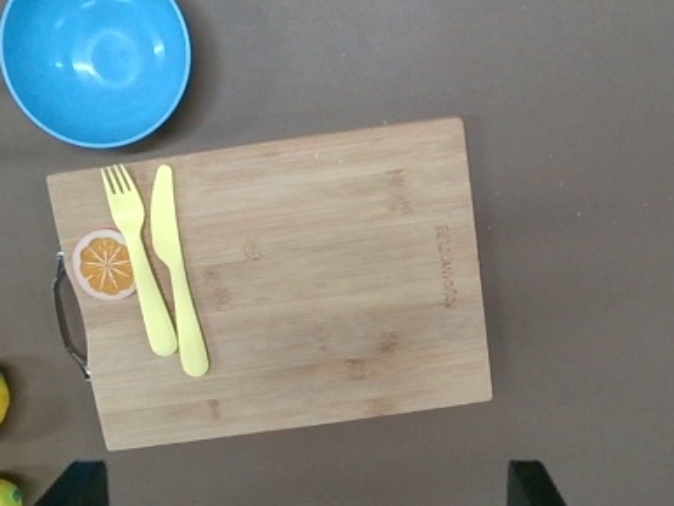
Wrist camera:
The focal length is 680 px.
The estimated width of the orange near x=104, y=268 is 4.4 cm.
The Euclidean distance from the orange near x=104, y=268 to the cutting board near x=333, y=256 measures 18.2 cm.
